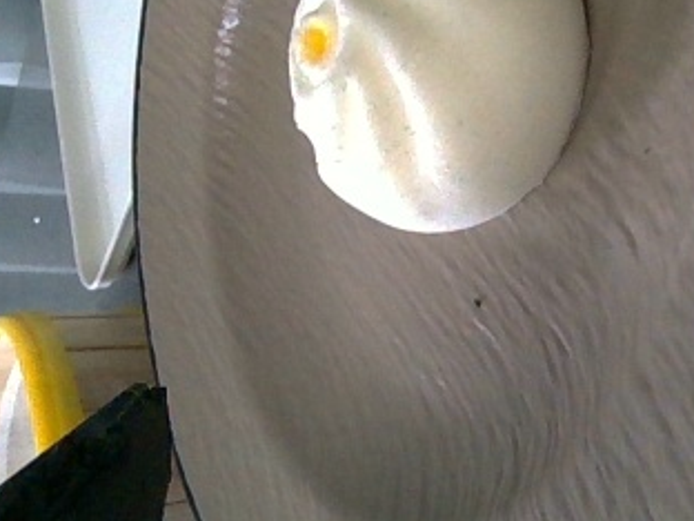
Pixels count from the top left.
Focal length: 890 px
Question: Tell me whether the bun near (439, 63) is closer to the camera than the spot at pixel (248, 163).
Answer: yes

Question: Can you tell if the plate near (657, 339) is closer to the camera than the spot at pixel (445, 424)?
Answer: yes

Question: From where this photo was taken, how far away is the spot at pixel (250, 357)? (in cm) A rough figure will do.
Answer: about 22 cm

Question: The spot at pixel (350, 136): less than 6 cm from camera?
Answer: no

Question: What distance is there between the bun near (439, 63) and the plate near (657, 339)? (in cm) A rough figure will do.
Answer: about 5 cm

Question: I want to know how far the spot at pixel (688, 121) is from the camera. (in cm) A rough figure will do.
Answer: about 11 cm

